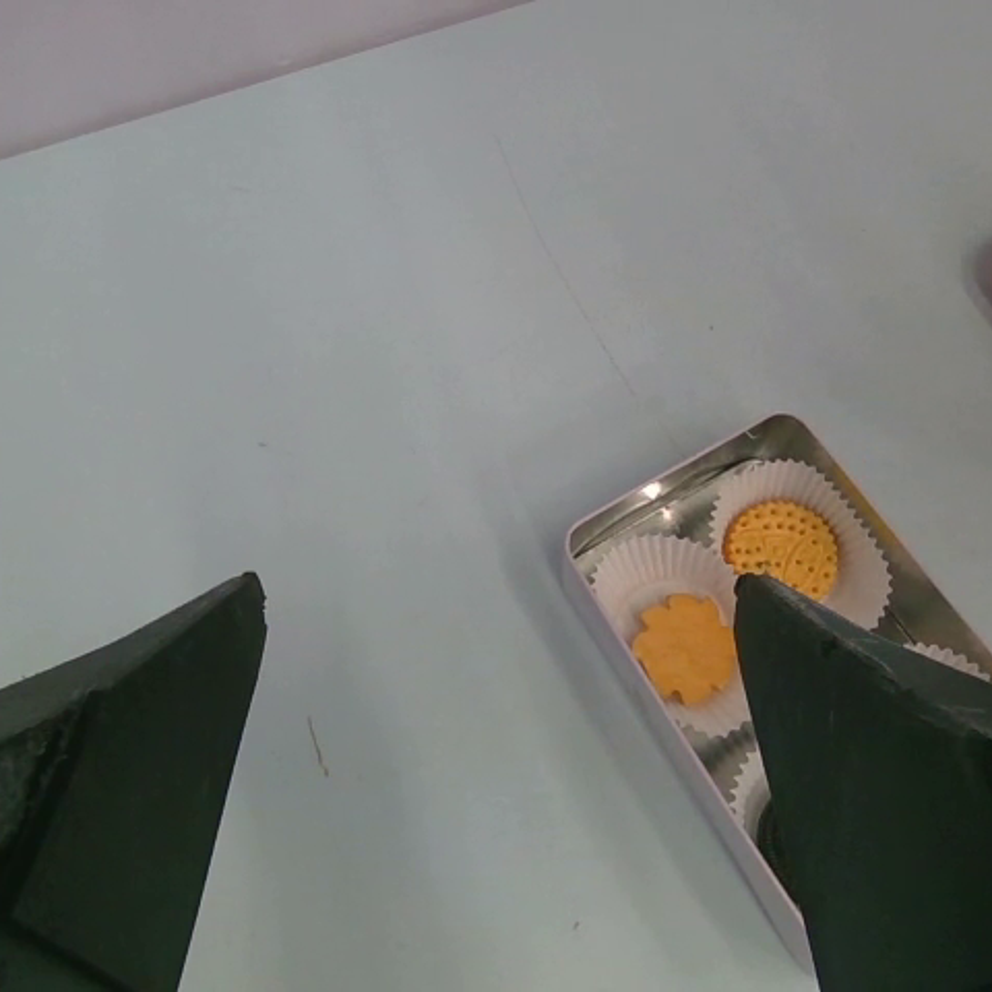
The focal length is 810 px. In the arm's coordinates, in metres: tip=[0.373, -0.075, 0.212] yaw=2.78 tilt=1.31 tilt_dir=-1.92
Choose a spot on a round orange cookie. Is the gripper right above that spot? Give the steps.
Round orange cookie: pixel (780, 538)
Where the gripper would land: (532, 747)
Offset right in the image ≈ 0.107 m
Offset up in the image ≈ 0.081 m
Image right, in the arm's axes = (cos(yaw), sin(yaw)) = (cos(2.78), sin(2.78)) = (-0.935, 0.354)
Image up, in the arm's axes = (-sin(yaw), cos(yaw)) = (-0.354, -0.935)
Move = offset right × image right + offset up × image up = 0.107 × (-0.935, 0.354) + 0.081 × (-0.354, -0.935) = (-0.129, -0.038) m
New position = tip + move = (0.373, -0.075) + (-0.129, -0.038) = (0.244, -0.113) m
Distance to move = √((-0.129)² + (-0.038)²) = 0.134 m
Lined up (within 0.02 m)? 0.134 ≥ 0.02, so no
